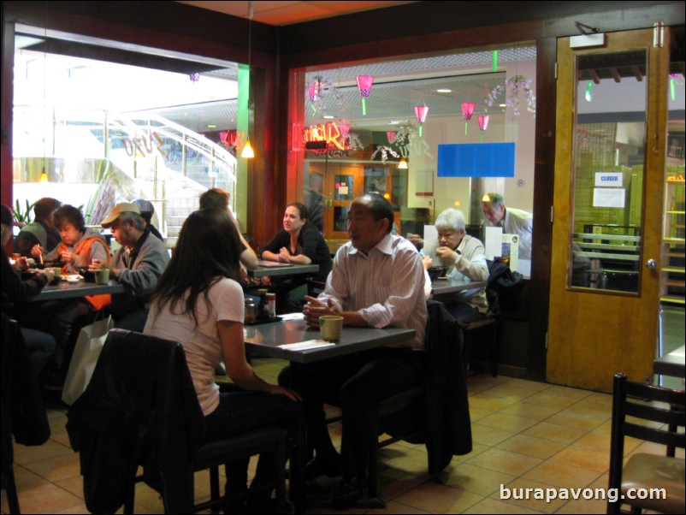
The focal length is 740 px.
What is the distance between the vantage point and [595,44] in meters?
4.79

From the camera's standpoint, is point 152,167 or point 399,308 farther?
point 152,167

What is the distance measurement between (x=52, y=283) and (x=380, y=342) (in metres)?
2.21

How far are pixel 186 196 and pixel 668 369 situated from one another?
438 centimetres

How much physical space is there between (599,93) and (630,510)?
3.19 metres

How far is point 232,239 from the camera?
2.70 metres

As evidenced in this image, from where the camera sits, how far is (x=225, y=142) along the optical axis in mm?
6332

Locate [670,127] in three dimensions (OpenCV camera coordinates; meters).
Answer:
(0.99, -0.39, 2.25)

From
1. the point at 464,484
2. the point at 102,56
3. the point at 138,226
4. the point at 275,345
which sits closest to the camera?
the point at 275,345

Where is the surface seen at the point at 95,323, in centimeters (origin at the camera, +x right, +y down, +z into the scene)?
(-126, 34, 377)

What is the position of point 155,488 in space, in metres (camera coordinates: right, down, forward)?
(-0.66, 0.81, 2.60)

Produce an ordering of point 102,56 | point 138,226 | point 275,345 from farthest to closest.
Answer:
point 102,56 → point 138,226 → point 275,345

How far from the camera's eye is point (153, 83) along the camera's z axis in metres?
5.75

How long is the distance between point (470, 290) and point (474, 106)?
4.91ft

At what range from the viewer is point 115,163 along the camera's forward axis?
548 cm

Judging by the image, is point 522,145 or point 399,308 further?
point 522,145

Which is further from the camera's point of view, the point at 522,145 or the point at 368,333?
the point at 522,145

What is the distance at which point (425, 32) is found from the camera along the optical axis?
5.52 metres

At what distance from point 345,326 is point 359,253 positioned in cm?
38

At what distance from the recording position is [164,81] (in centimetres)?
581

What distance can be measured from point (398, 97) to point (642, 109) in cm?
241

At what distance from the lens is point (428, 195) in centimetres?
604

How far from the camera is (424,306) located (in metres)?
3.29
